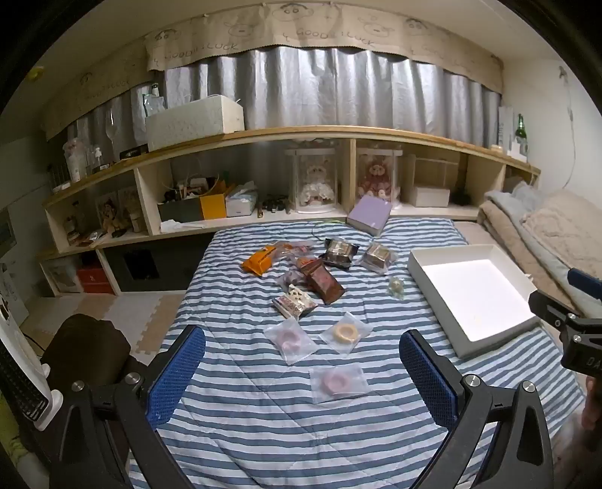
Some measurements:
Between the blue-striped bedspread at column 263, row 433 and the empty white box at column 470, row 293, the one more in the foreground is the blue-striped bedspread.
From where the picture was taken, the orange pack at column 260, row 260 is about 57cm away.
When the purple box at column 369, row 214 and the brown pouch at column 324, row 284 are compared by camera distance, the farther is the purple box.
